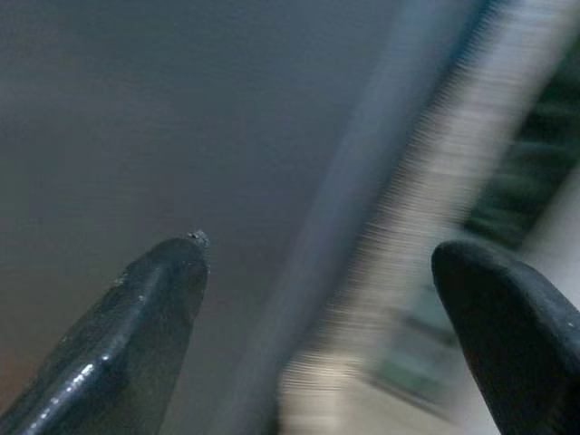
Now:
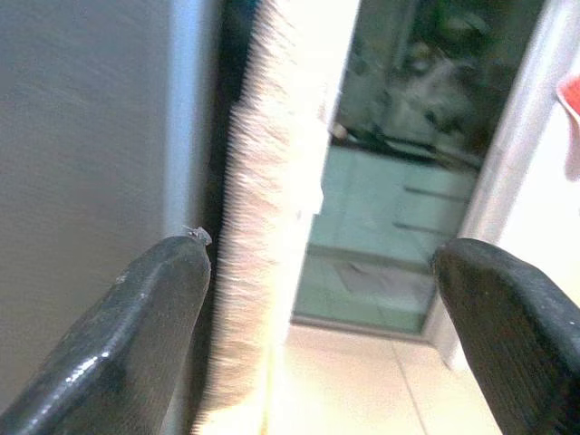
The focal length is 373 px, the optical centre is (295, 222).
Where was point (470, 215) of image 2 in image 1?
hidden
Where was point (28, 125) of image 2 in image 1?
[301, 76]
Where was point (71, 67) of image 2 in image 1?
[351, 42]
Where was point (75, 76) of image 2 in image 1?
[351, 49]
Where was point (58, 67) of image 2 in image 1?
[342, 40]
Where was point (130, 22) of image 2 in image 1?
[409, 20]
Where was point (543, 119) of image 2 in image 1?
out of view
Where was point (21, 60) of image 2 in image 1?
[319, 29]
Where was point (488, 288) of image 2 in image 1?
on the gripper
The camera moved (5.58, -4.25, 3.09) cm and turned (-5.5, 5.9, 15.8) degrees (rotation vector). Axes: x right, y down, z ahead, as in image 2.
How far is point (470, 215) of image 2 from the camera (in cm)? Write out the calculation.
Match in image 1: hidden, so can't triangulate
Depth by eye: about 115.5 cm
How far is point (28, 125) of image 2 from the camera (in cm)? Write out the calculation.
Match in image 1: (301, 76)
Lens distortion: small
Without the rotation = (301, 76) rotated by (5.5, -5.9, -15.8) degrees = (215, 41)
Disparity in x = 215 - 28 = 187 px
Pixels from centre = 215 - 295 = -80 px
Depth = (focal length * move right - pixels from centre * move ahead) / disparity = (373 * 5.58 - (-80) * 3.09) / 187 = (2081.34 - (-247.2)) / 187 = 2328.54 / 187 = 12.5 cm
